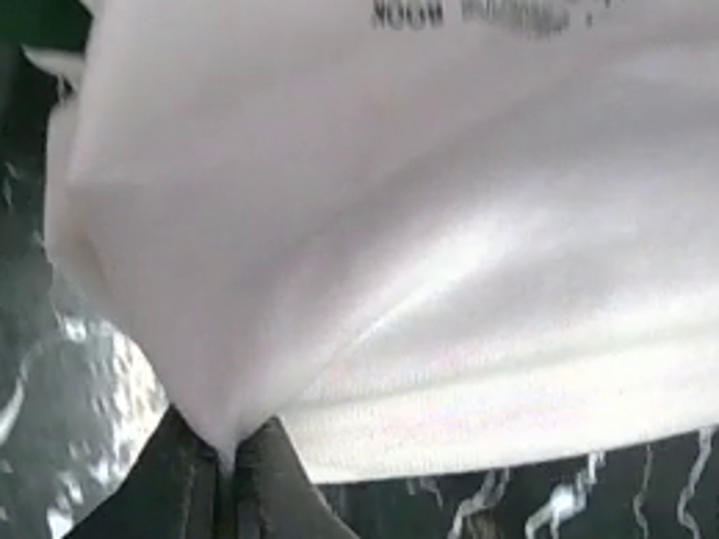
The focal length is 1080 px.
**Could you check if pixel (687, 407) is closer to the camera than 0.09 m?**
no

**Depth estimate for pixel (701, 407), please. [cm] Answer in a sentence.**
Seen from the camera, pixel (701, 407) lies at a depth of 17.8 cm.

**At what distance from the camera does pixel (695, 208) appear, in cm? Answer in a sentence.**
In camera coordinates, pixel (695, 208) has a depth of 16.2 cm.

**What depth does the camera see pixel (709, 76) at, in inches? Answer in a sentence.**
The depth of pixel (709, 76) is 6.7 in.

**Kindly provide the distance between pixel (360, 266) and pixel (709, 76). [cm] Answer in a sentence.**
The distance of pixel (360, 266) from pixel (709, 76) is about 6.7 cm.

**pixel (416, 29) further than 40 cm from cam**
no

